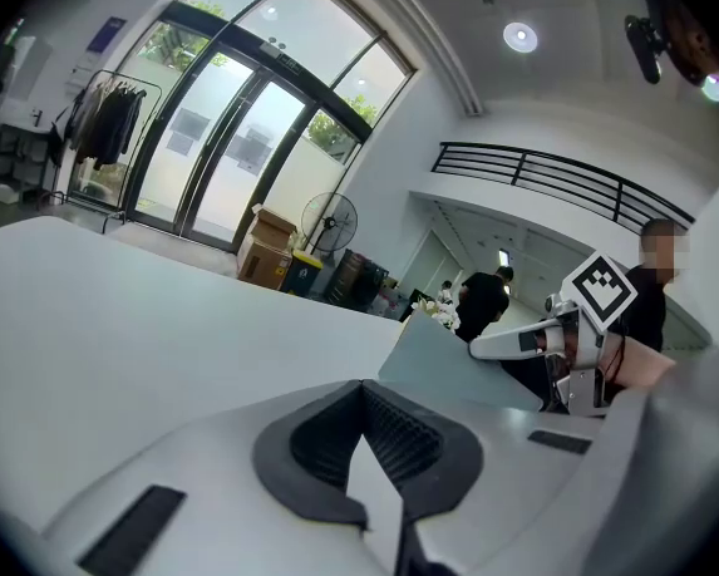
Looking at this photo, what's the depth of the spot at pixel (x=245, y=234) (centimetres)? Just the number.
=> 236.9
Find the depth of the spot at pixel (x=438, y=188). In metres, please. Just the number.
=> 2.871
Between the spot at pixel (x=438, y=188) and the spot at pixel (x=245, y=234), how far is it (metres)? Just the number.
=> 3.110
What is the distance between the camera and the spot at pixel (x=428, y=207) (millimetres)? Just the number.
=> 3825
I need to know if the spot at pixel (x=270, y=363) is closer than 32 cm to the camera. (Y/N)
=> Y
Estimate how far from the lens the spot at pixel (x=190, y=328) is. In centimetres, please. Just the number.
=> 19.6
